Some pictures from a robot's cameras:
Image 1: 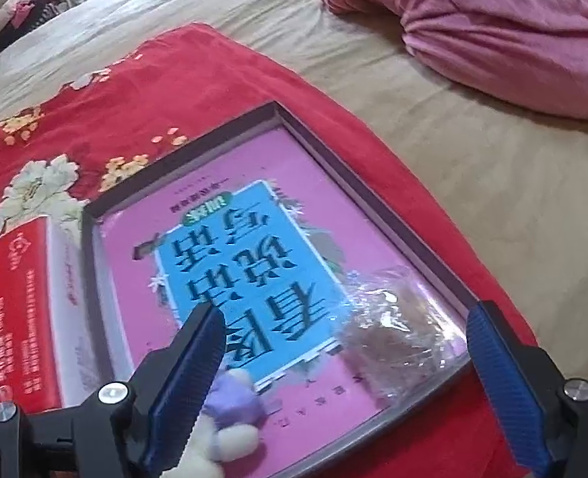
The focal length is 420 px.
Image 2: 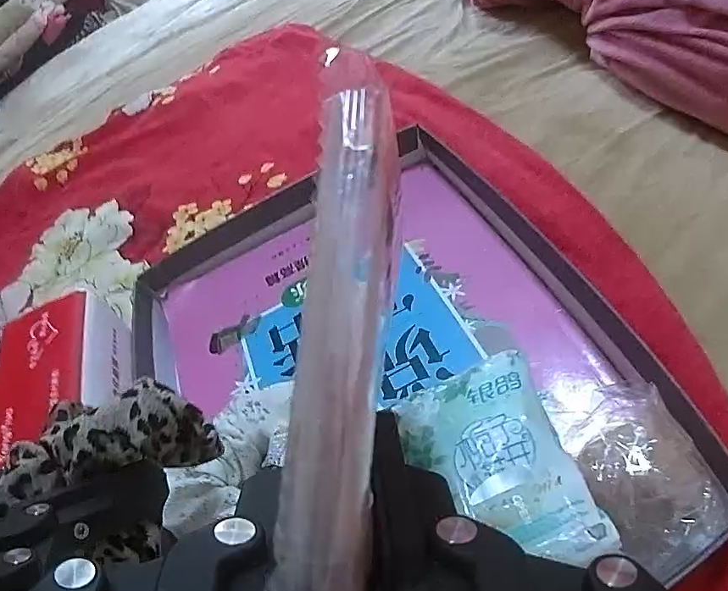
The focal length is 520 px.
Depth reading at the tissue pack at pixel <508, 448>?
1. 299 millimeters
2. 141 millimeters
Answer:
2. 141 millimeters
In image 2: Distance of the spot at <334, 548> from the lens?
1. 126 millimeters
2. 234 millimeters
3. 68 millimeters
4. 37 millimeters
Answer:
3. 68 millimeters
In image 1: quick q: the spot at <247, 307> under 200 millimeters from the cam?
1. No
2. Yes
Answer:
1. No
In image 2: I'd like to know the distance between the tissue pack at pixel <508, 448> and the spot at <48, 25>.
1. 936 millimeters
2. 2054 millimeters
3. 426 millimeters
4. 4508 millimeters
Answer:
2. 2054 millimeters
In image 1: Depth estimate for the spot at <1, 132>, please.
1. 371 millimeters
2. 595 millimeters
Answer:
2. 595 millimeters
